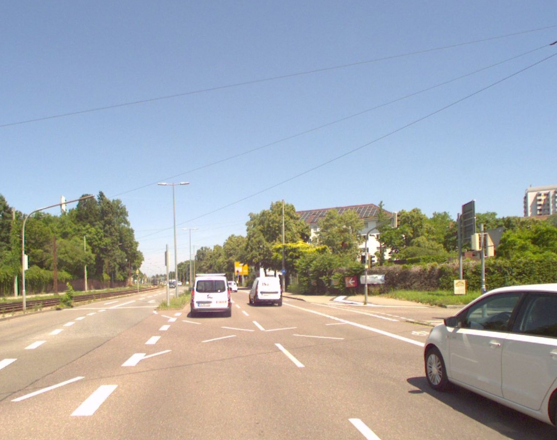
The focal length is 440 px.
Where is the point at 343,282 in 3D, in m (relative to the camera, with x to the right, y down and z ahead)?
(5.16, 5.39, 38.33)

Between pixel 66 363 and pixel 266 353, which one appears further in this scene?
pixel 266 353

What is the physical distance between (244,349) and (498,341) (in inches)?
217

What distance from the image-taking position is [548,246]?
1406 inches

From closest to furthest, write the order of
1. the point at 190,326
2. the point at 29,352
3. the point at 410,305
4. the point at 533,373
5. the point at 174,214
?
1. the point at 533,373
2. the point at 29,352
3. the point at 190,326
4. the point at 410,305
5. the point at 174,214

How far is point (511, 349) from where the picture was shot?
471 cm

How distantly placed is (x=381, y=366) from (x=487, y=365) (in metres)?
2.77

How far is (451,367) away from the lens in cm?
585

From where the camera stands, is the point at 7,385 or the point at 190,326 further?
the point at 190,326

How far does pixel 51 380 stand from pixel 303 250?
45576 millimetres

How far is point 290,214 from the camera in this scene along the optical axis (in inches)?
3235

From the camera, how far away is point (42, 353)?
8.82m

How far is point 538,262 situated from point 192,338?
2726cm

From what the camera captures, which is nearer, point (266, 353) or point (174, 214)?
point (266, 353)

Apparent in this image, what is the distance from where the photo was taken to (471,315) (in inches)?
218

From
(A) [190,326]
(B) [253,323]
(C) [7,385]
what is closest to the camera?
(C) [7,385]

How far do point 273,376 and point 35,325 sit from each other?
12369 millimetres

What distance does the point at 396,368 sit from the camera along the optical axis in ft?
24.4

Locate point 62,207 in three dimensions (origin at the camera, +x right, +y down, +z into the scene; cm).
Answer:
(-1226, -76, 2326)

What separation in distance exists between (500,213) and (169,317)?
83.1 meters

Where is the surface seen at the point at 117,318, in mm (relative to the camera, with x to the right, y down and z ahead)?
(-7061, 4166, 17758)

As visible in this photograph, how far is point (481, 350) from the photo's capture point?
16.9 ft

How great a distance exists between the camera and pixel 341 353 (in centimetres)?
903
